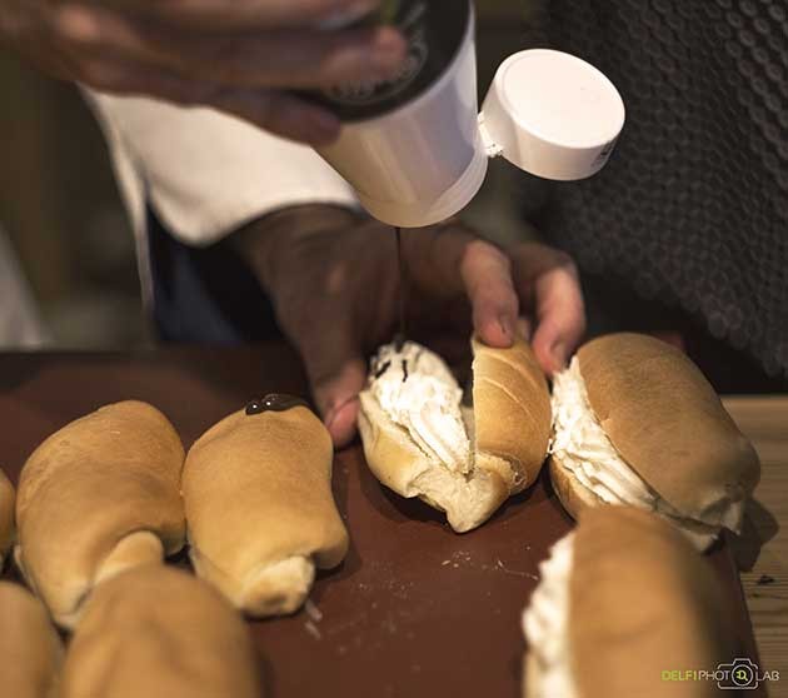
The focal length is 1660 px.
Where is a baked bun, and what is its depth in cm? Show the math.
Position in the image: (98, 504)
Edge pixels: (43, 599), (155, 409)
Span in pixels = sqrt((155 - 43)^2 + (599 - 409)^2) = 221 px
True span: about 8.1 cm
Depth = focal length * true span / span in pixels = 1660 * 8.1 / 221 = 60.8 cm
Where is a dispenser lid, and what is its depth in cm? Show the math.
Position in the image: (552, 115)
Edge pixels: (488, 93), (617, 138)
Span in pixels = sqrt((617 - 488)^2 + (138 - 93)^2) = 137 px
True span: about 5.1 cm
Depth = focal length * true span / span in pixels = 1660 * 5.1 / 137 = 61.8 cm
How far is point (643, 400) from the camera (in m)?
0.635
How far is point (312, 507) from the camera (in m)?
0.604
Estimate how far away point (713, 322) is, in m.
0.771
